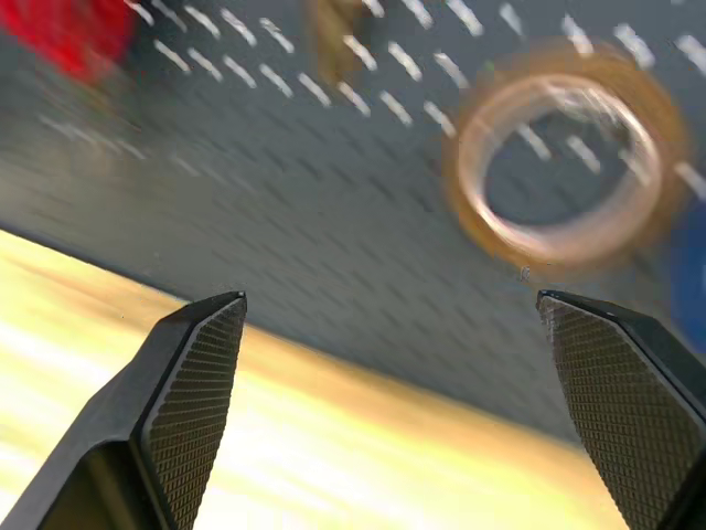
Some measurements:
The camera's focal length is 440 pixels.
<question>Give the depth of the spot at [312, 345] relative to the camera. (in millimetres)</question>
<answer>It's roughly 363 millimetres from the lens.</answer>
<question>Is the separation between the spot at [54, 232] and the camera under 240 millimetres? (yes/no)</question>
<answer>no</answer>
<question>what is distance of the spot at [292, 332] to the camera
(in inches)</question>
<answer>14 inches.</answer>
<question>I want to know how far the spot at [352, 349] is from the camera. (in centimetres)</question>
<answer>The spot at [352, 349] sits about 35 centimetres away.</answer>
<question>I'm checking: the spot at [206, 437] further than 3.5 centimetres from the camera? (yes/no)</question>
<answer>yes</answer>
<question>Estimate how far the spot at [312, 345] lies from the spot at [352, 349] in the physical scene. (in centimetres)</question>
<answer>My estimate is 4 centimetres.</answer>
